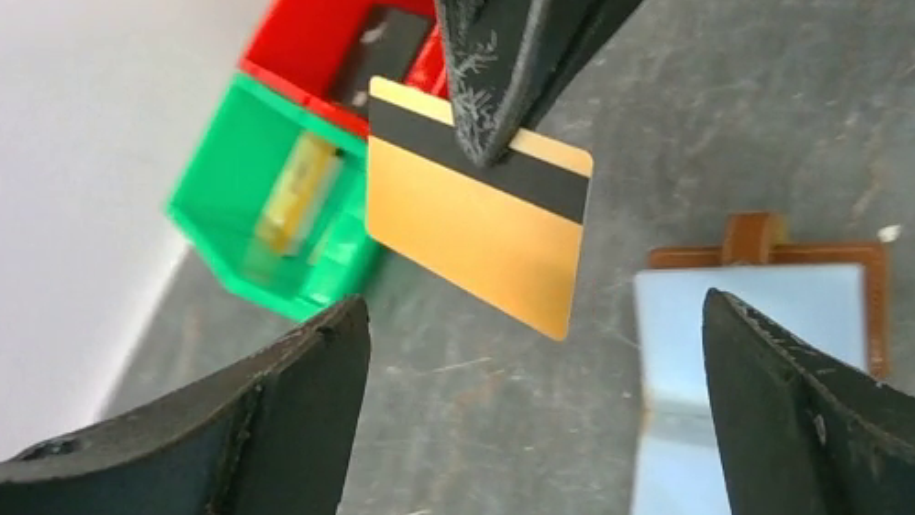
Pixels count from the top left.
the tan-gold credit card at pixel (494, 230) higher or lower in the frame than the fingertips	Higher.
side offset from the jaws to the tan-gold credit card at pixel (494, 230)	Left: 12 mm.
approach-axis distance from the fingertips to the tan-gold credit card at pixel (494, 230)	45 mm.
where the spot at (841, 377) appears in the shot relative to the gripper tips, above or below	Below.
